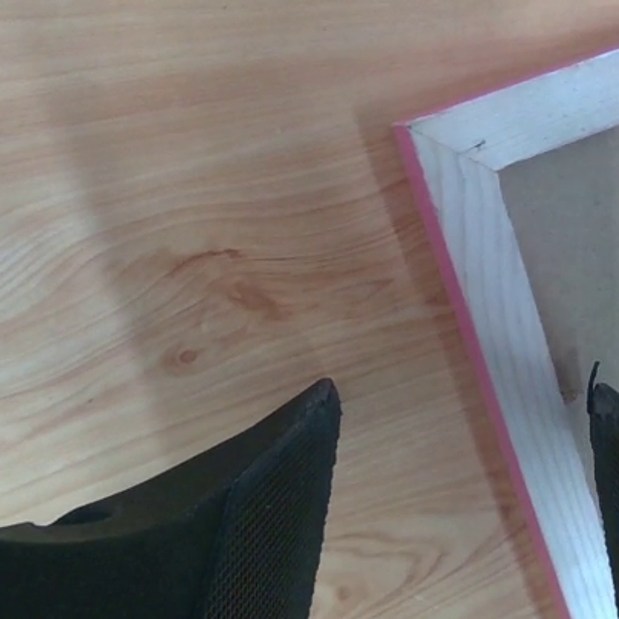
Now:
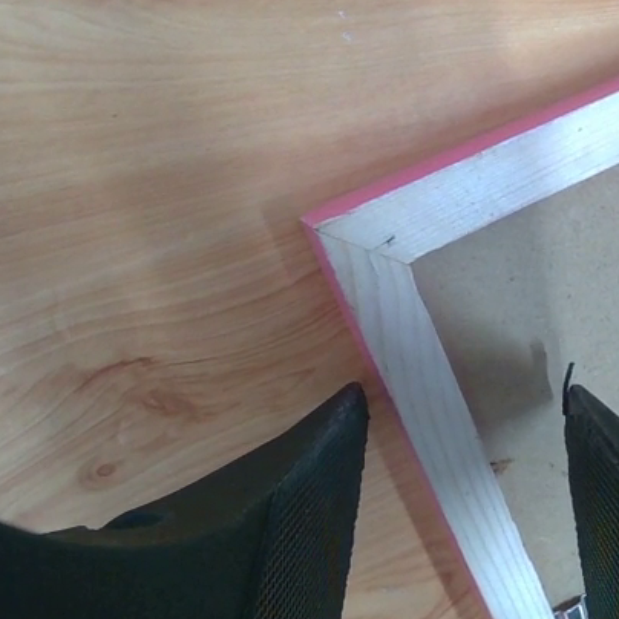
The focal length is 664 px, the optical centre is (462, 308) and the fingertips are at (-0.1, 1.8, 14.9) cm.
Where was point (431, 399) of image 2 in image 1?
[508, 319]
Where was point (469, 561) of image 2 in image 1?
[532, 495]
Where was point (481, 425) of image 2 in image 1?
[555, 352]
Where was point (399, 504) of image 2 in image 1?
[464, 428]
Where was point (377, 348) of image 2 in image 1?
[459, 258]
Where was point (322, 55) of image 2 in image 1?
out of view
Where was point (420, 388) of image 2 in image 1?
[498, 307]
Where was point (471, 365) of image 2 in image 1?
[550, 288]
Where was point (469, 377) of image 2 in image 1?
[547, 301]
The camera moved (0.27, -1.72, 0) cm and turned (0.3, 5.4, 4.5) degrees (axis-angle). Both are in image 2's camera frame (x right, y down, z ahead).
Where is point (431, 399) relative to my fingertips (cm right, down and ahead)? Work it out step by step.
In image 1: (508, 319)
Lens distortion: small
Without the rotation = (508, 319) rotated by (-0.3, -5.4, -4.5) degrees = (446, 321)
Parallax in y = 321 − 399 = -78 px
Pixels from centre = 321 − 308 = 13 px
Depth = (focal length × move down − pixels from centre × move ahead) ÷ parallax = (664 × (-1.72) − 13 × 0) ÷ (-78) = (-1142.08 − 0) ÷ (-78) = -1142.08 ÷ (-78) = 14.6 cm
Right of the camera = (x − centre x) × depth ÷ focal length = (431 − 462) × 14.6 ÷ 664 = -0.7 cm
Down from the camera = (y − centre y) × depth ÷ focal length = (399 − 308) × 14.6 ÷ 664 = 2.0 cm
Offset = (right, down, depth) − fingertips = (-0.7, 2.0, 14.6) − (-0.1, 1.8, 14.9) = (-0.6, 0.2, -0.3) cm
Is that point where the fingertips would close? yes
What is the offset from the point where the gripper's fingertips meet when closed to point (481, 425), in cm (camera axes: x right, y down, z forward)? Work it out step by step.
In image 1: (555, 352)
Lens distortion: small
Without the rotation = (555, 352) rotated by (-0.3, -5.4, -4.5) degrees = (495, 350)
Parallax in y = 350 − 425 = -75 px
Pixels from centre = 350 − 308 = 42 px
Depth = (focal length × move down − pixels from centre × move ahead) ÷ parallax = (664 × (-1.72) − 42 × 0) ÷ (-75) = (-1142.08 − 0) ÷ (-75) = -1142.08 ÷ (-75) = 15.2 cm
Right of the camera = (x − centre x) × depth ÷ focal length = (481 − 462) × 15.2 ÷ 664 = 0.4 cm
Down from the camera = (y − centre y) × depth ÷ focal length = (425 − 308) × 15.2 ÷ 664 = 2.7 cm
Offset = (right, down, depth) − fingertips = (0.4, 2.7, 15.2) − (-0.1, 1.8, 14.9) = (0.5, 0.9, 0.3) cm
Is that point where the fingertips would close? yes
